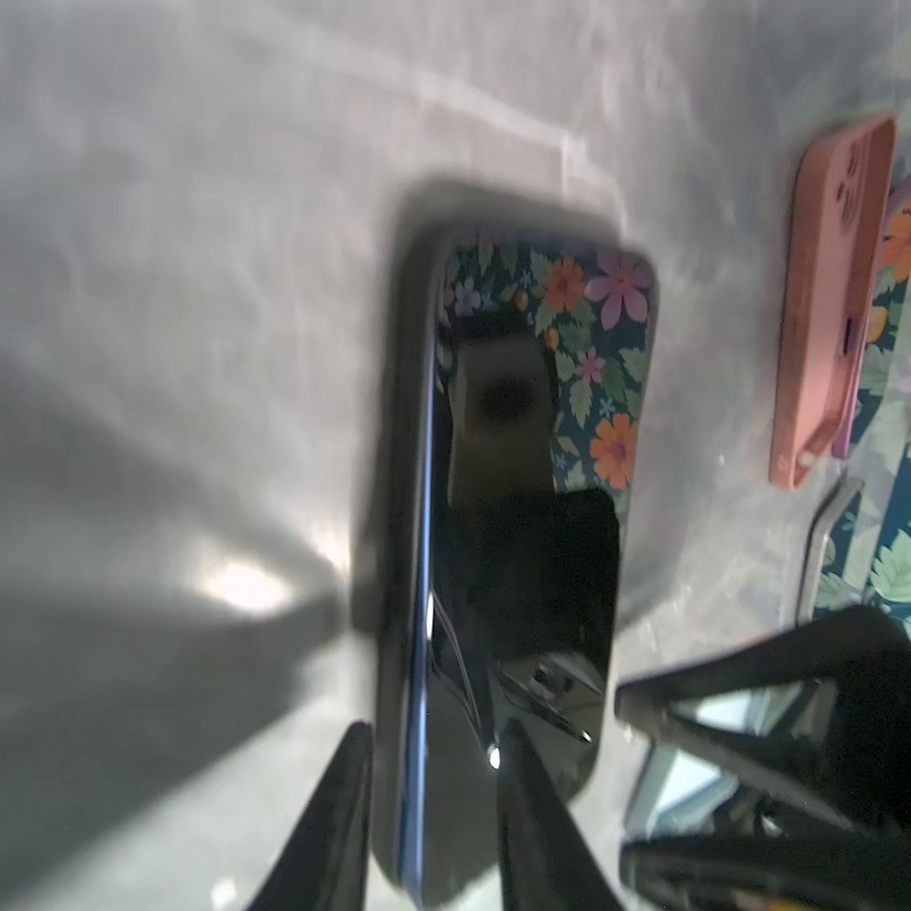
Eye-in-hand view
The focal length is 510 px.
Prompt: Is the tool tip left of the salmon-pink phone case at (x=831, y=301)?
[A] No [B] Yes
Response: [B]

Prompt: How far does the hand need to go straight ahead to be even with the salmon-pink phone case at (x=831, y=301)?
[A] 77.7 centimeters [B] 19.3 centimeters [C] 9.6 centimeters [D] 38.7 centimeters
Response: [B]

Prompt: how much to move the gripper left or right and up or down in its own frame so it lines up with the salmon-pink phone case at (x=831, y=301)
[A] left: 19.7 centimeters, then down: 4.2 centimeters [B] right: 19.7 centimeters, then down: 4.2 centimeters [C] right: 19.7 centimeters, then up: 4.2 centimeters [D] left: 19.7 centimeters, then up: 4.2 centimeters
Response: [C]

